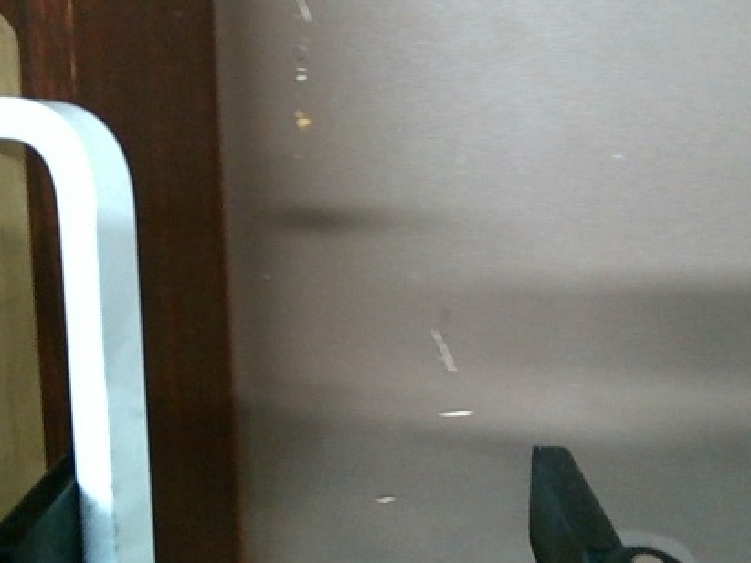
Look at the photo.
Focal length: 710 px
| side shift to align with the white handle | 3.9 cm to the left |
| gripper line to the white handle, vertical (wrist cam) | 7.3 cm up |
